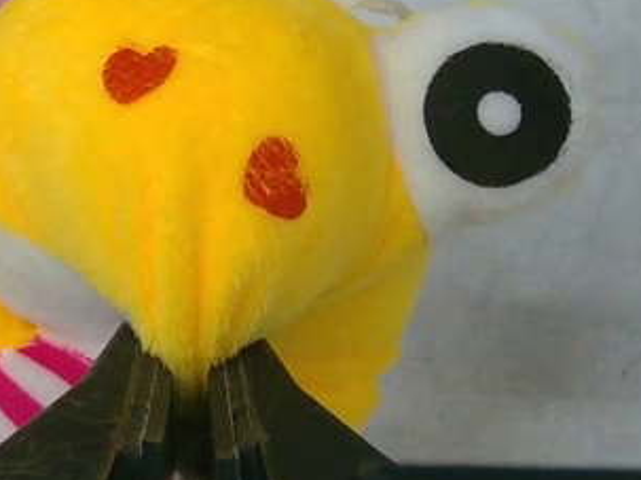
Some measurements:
Please identify which of the spot at <477, 307> and the spot at <140, 113> is nearest the camera.
=> the spot at <140, 113>
Need to know if the spot at <123, 470> is further from the camera than the spot at <5, 53>.
=> no
The spot at <94, 185> is how far from the camera (centimeters)?
=> roughly 11.7 centimetres
Estimate the distance between the camera and the spot at <37, 1>. [centimeters]
=> roughly 12.9 centimetres
Can you measure the spot at <5, 53> to the spot at <140, 113> (centimeters)?
=> roughly 2.7 centimetres
